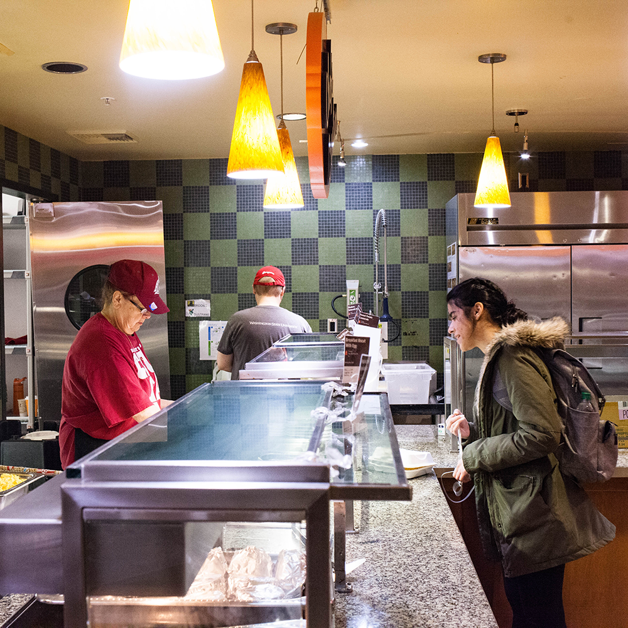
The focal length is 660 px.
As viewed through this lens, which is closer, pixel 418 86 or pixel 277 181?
pixel 277 181

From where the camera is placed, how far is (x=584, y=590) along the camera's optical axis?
9.92 feet

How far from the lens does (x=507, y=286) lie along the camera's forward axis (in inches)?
191

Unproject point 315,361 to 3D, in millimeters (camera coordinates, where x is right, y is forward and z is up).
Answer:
(6, 2578, -186)

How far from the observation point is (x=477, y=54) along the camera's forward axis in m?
3.25

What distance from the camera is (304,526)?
128 centimetres

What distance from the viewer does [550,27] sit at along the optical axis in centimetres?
291

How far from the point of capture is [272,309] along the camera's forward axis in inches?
162

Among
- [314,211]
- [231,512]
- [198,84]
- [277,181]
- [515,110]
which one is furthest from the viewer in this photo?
[314,211]

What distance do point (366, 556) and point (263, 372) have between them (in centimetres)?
78

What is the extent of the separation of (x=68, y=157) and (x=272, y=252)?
1.87m

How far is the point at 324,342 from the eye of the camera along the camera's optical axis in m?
3.38

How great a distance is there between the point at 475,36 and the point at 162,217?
9.71ft

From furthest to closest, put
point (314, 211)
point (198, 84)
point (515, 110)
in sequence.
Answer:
point (314, 211) → point (515, 110) → point (198, 84)

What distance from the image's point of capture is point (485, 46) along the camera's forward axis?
313cm

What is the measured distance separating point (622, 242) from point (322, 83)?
364cm

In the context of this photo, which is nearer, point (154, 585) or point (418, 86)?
point (154, 585)

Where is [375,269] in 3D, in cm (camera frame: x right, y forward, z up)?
(52, 560, 38)

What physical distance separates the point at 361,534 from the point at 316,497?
45.7 inches

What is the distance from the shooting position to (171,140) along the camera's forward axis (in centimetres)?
498

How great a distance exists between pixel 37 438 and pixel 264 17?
2880 mm

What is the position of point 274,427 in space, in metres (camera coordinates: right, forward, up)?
(-0.09, 1.50, -0.26)

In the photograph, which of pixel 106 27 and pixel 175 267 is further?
pixel 175 267
